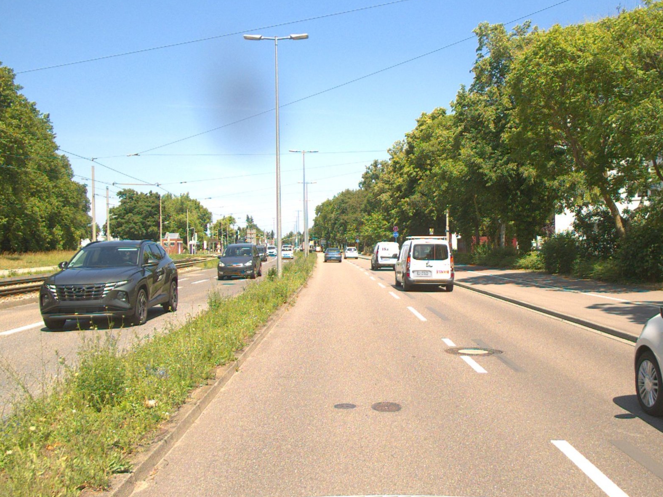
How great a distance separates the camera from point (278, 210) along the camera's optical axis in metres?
24.6

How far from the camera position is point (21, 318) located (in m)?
16.5

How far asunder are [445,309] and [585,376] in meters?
8.62

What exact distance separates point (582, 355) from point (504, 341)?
5.26 feet

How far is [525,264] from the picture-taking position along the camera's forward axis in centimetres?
3657

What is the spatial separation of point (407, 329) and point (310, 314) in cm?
332

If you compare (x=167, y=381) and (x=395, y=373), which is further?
(x=395, y=373)

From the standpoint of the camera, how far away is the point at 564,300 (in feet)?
57.9

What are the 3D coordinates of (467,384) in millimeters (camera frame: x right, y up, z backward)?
(1512, -1444, -7536)

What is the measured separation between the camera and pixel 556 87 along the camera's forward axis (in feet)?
73.3

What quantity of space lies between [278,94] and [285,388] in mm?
18659

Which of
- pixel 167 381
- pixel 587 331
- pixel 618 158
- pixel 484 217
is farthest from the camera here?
pixel 484 217

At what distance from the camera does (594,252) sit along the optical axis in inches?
1196

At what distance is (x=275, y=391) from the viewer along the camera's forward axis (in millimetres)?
7254

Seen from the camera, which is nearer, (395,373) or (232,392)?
(232,392)

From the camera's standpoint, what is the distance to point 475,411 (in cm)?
630

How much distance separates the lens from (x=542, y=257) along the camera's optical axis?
103 ft

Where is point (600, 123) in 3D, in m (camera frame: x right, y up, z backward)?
(8.70, 3.85, -21.60)

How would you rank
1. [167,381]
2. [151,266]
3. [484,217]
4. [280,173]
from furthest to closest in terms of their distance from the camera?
1. [484,217]
2. [280,173]
3. [151,266]
4. [167,381]

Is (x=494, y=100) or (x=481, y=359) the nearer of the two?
(x=481, y=359)

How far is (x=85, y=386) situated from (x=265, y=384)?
2192 mm

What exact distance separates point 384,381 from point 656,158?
666 inches

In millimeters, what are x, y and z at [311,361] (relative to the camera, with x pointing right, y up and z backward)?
(-258, -1431, -9067)
